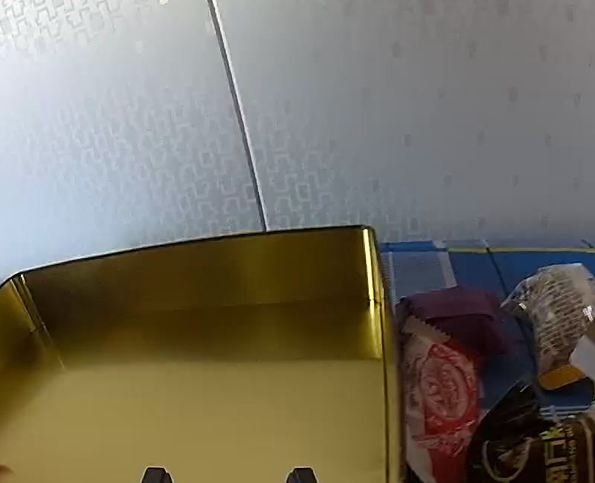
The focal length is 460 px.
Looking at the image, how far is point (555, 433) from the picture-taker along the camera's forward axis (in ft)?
0.459

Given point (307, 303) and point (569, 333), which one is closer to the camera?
point (569, 333)

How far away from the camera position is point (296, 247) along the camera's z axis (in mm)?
286

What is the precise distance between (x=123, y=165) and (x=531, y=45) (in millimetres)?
374

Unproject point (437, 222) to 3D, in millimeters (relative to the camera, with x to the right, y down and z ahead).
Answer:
(124, -21, 399)

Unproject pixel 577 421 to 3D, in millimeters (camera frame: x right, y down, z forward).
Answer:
(110, 59, 142)

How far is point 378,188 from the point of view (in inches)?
15.49

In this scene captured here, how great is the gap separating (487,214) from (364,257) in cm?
17.5

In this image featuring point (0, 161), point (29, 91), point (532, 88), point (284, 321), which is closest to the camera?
point (284, 321)

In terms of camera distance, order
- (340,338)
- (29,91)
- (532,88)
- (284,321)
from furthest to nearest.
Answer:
1. (29,91)
2. (532,88)
3. (284,321)
4. (340,338)

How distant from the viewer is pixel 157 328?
0.980 ft

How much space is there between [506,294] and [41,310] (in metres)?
0.345

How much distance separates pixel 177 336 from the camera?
28.7 centimetres

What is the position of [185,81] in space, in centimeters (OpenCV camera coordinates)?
(-8.8, -14.0, 37.0)

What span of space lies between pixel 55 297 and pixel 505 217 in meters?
0.385

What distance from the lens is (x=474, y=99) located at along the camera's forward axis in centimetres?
35.0

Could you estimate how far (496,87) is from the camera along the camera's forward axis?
0.343m

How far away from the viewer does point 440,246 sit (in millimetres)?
347

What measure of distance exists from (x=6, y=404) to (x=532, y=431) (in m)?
0.300

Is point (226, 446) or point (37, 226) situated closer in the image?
point (226, 446)

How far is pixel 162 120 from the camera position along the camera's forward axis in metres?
0.385

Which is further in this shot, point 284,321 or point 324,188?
point 324,188

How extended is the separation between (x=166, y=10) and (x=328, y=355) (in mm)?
304
